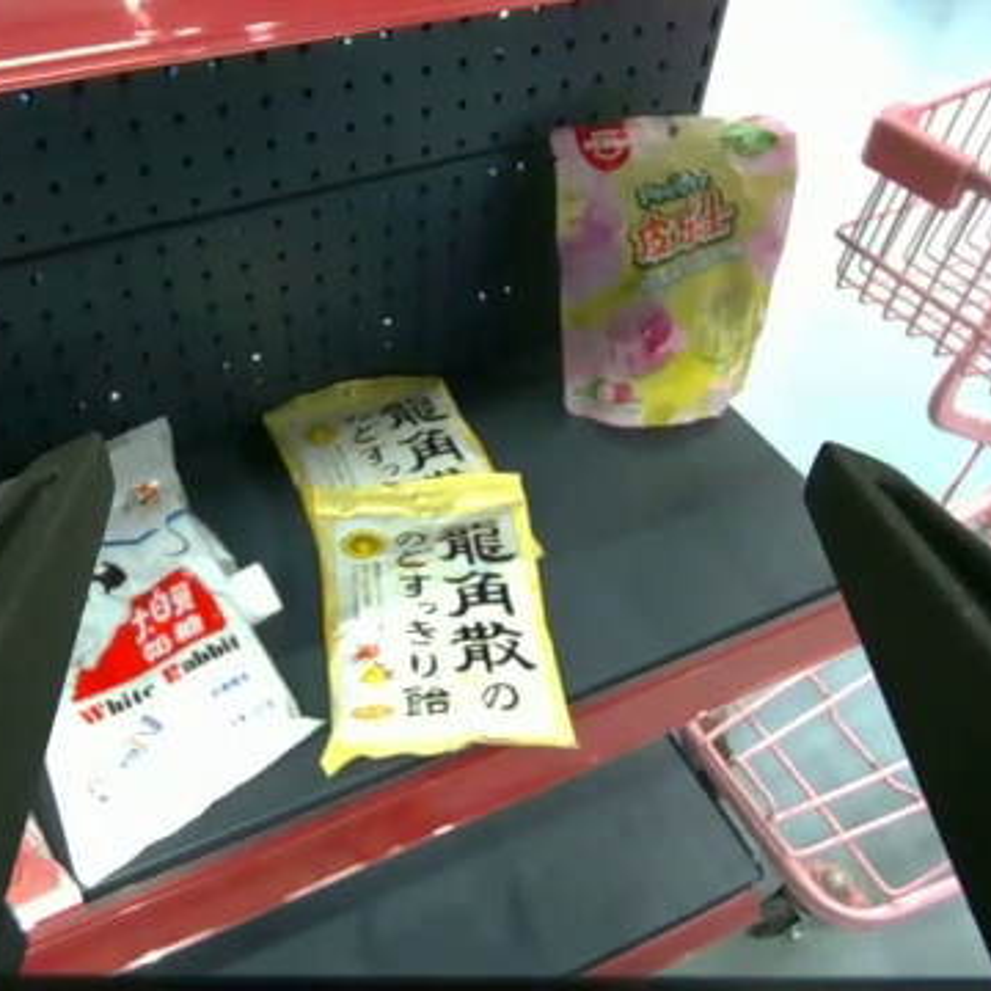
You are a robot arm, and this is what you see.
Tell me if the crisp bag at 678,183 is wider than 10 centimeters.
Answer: Yes.
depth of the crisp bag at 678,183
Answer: 58.3 centimeters.
